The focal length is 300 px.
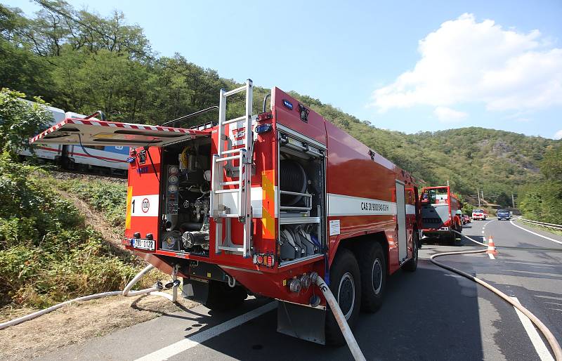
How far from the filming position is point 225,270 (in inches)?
132

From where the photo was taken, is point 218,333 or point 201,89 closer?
point 218,333

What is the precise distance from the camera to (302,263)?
10.3 ft

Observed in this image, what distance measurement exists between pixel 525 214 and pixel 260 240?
6384 cm

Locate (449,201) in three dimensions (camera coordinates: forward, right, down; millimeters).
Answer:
(14867, 8241, 1015)

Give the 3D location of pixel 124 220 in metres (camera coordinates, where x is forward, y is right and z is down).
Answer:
(8.98, -4.62, 1.19)

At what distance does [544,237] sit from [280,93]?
23.9m

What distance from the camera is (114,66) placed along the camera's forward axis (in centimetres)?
2445

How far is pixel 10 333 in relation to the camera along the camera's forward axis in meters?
3.77

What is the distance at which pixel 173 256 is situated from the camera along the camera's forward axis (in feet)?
12.7

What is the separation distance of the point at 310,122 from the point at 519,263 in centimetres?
1016

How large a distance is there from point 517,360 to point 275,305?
330 centimetres

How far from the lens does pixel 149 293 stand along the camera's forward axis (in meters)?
5.46

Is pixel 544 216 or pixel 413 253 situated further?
pixel 544 216

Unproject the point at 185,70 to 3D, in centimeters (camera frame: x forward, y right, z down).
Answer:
(3459, -1093, -1253)

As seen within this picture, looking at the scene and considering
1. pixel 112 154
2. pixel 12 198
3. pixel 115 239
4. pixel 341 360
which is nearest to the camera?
pixel 341 360

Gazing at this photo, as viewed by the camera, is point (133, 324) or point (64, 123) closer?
point (64, 123)

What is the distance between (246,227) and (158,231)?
1.78 meters

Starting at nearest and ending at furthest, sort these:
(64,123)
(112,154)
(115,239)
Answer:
(64,123) < (115,239) < (112,154)

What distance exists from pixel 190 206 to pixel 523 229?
32.4 metres

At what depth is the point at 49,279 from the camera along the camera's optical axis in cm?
508

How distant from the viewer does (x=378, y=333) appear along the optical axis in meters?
4.25

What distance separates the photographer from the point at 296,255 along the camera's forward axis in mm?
3254
